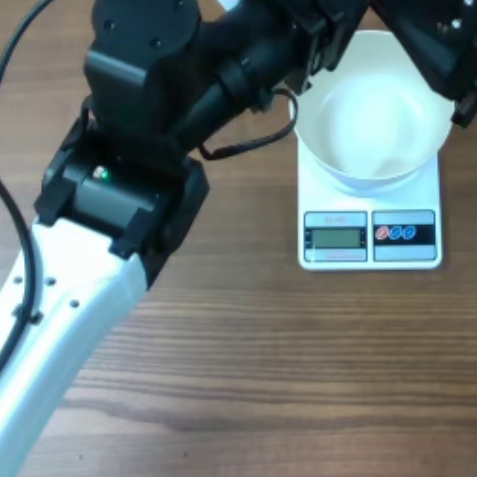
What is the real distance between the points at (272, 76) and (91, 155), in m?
0.12
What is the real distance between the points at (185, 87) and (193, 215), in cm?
8.7
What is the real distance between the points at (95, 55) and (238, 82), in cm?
10.8
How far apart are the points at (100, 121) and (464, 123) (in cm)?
25.3
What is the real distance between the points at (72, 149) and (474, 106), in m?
0.27
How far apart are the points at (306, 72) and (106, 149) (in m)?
0.14
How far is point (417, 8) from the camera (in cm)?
59.2
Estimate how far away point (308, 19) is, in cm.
51.4
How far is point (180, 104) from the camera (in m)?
0.49
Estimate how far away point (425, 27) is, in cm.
56.3
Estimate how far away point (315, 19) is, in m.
0.52
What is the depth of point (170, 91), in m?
0.48
